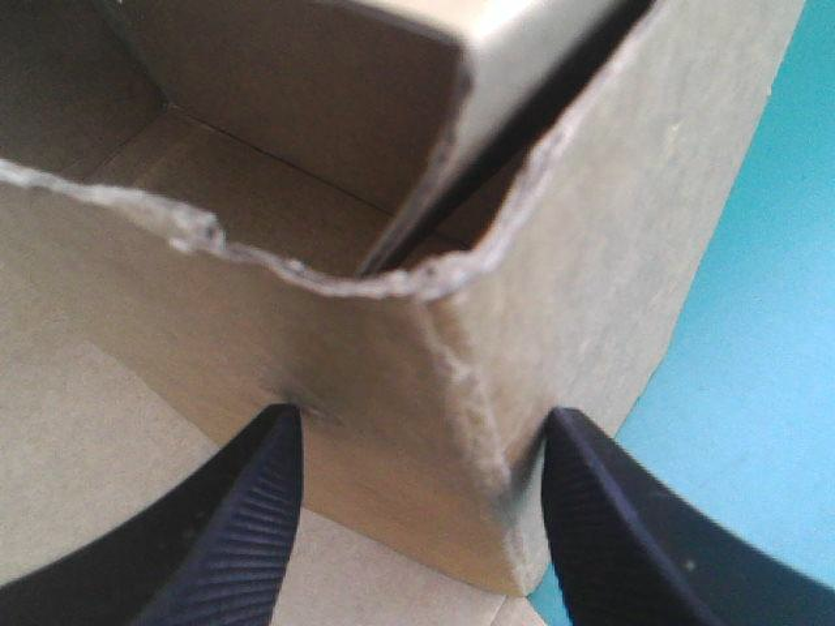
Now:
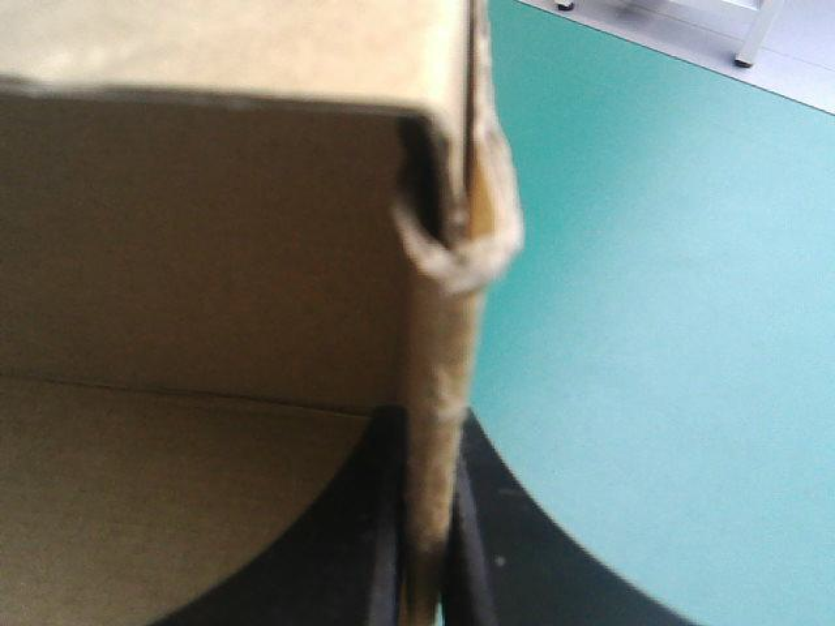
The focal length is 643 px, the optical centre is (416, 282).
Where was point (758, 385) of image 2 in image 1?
out of view
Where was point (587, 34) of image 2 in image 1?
out of view
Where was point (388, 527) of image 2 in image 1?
on the gripper
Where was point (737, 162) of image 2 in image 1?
out of view
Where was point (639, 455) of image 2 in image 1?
out of view
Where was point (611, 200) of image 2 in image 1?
out of view
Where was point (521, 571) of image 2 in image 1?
on the gripper
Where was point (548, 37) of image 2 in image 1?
out of view
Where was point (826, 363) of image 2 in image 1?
out of view
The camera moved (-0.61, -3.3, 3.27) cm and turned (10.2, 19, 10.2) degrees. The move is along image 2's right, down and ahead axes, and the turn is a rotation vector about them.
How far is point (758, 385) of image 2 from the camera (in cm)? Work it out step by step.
In image 1: out of view, so can't triangulate
Estimated depth ≈ 26.3 cm
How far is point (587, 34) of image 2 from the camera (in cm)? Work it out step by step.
In image 1: out of view, so can't triangulate
Estimated depth ≈ 41.9 cm
